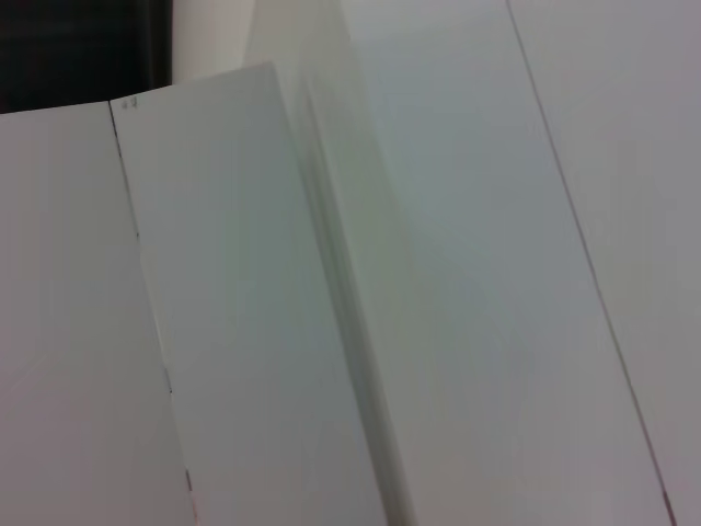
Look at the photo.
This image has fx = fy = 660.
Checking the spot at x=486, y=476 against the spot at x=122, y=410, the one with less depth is the spot at x=486, y=476.
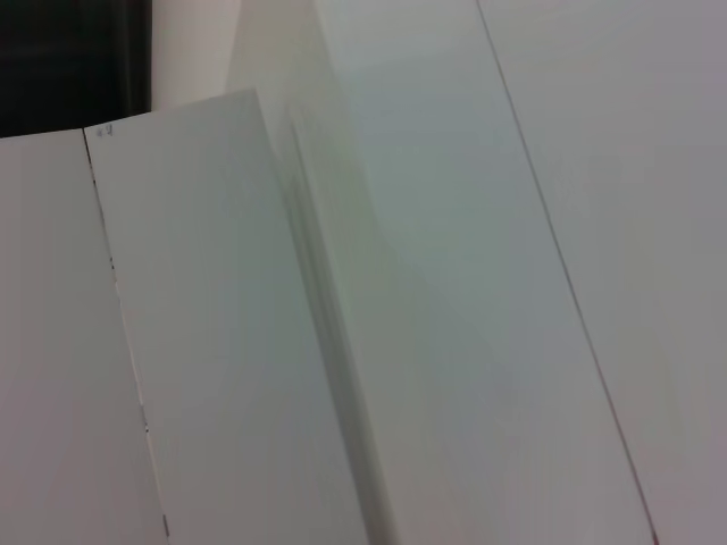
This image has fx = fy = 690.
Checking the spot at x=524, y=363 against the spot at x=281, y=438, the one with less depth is the spot at x=524, y=363.
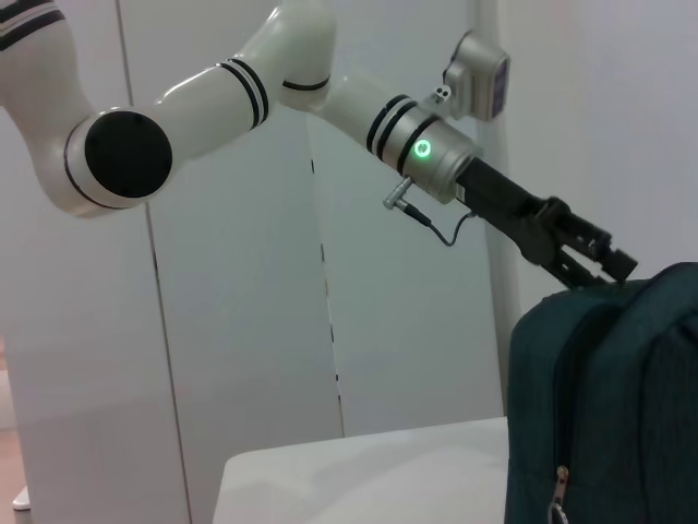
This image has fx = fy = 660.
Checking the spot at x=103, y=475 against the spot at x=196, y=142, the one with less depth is the spot at x=196, y=142.
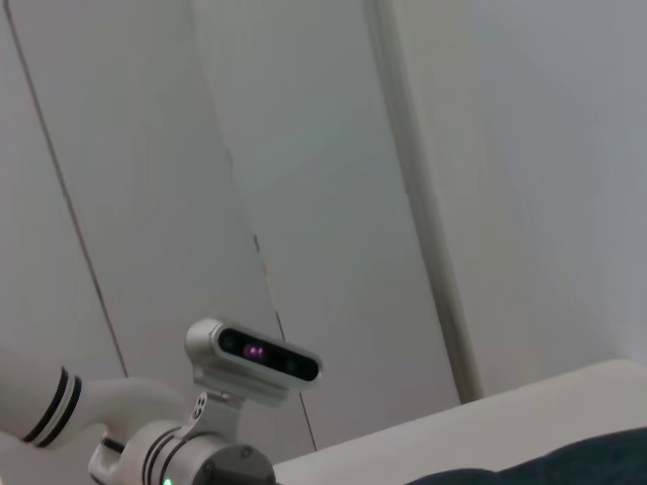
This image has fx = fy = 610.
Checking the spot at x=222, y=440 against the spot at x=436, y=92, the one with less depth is the spot at x=222, y=440.
